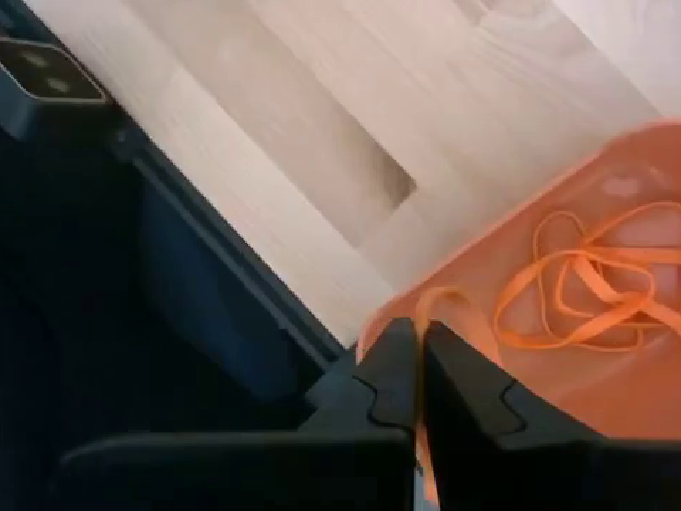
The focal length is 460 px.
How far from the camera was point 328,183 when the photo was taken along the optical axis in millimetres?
237

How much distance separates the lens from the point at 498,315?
21.1 cm

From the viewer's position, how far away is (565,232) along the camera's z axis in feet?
0.65

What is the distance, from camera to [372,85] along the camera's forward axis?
0.22 meters

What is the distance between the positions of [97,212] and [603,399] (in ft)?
0.97

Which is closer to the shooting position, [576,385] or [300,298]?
[576,385]

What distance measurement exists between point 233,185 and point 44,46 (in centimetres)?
12.2

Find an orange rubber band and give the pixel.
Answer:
(423, 321)

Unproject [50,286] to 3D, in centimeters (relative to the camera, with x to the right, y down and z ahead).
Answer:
(-19.1, 2.0, 32.0)

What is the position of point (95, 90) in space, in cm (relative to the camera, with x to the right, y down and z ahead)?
(-13.1, -8.9, 25.9)

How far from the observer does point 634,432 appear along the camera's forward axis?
166 mm

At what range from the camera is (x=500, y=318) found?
21.2cm

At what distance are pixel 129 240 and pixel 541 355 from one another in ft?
0.80

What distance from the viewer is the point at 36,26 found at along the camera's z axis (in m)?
0.28

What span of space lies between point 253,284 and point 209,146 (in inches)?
3.13

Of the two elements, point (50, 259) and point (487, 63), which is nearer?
point (487, 63)

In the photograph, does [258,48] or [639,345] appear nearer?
[639,345]

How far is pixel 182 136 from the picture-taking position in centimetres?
26.3
